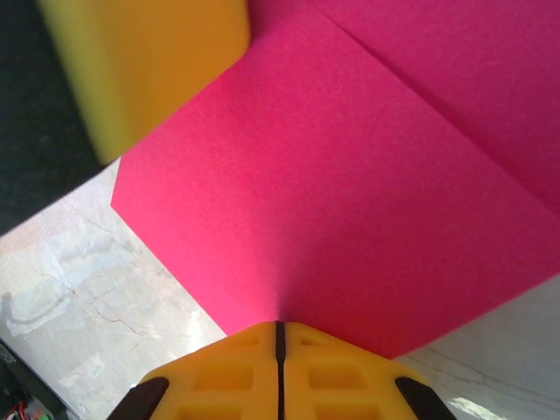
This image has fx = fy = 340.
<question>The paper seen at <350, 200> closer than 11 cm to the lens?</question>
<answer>yes</answer>
